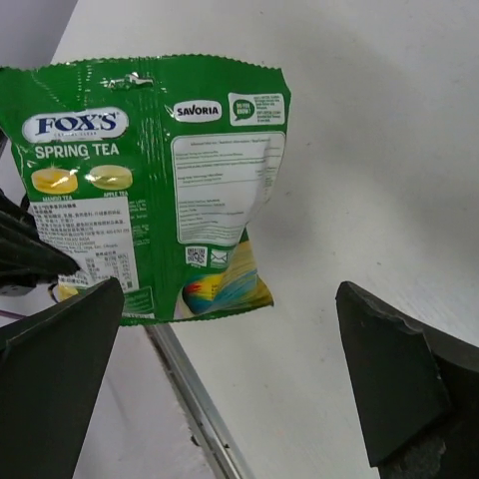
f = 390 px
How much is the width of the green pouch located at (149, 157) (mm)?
115 millimetres

